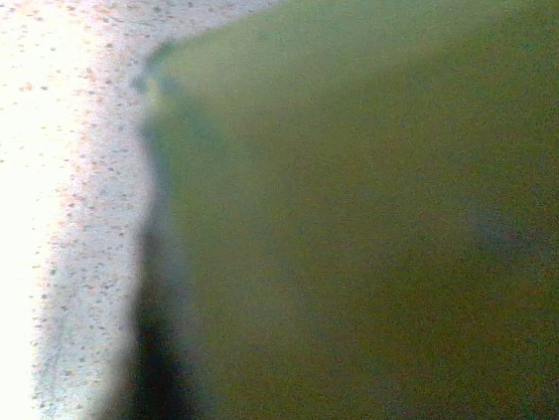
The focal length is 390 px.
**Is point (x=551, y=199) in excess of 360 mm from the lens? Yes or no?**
No

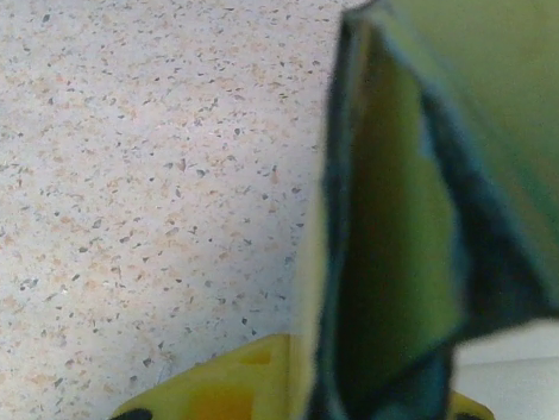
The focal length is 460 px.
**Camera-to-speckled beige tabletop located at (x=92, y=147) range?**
Roughly 206 mm from the viewpoint.

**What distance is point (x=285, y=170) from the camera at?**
The depth is 200 mm.

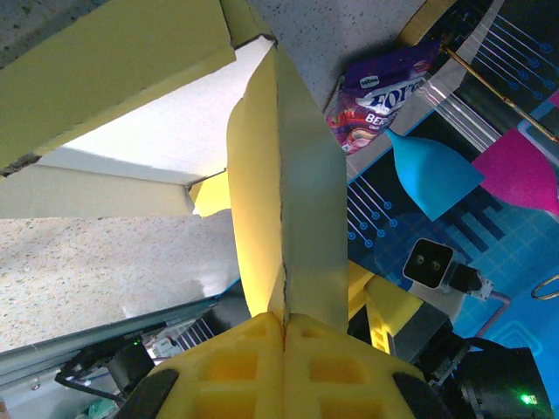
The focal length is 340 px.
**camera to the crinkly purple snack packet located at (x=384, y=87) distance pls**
Roughly 337 mm.

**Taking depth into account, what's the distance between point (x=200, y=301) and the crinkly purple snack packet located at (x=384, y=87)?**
Close to 581 mm.

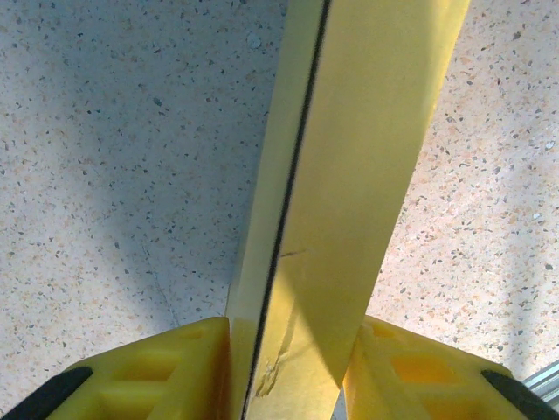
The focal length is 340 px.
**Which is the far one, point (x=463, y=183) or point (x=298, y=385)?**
Point (x=463, y=183), by depth.

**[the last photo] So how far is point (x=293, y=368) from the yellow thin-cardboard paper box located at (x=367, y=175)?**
Close to 43 mm.

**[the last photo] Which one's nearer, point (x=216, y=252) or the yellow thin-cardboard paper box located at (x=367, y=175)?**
The yellow thin-cardboard paper box located at (x=367, y=175) is closer to the camera.

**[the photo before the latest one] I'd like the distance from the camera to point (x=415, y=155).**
Its depth is about 424 mm.

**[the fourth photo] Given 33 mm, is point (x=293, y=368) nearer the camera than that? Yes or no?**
No

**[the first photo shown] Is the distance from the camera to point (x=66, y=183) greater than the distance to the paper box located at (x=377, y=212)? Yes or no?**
Yes

